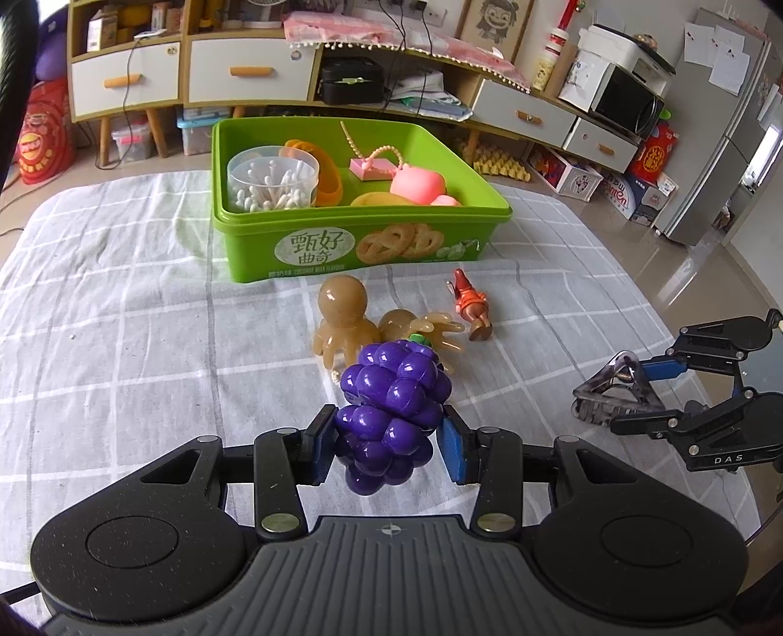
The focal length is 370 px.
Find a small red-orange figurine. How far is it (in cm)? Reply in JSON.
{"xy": [470, 307], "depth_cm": 28.2}
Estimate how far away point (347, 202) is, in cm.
37.0
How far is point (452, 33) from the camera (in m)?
1.036
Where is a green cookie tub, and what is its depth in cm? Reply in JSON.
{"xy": [362, 244], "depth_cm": 27.6}
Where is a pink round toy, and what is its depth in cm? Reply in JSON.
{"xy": [419, 185], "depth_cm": 33.3}
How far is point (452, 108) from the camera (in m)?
1.042
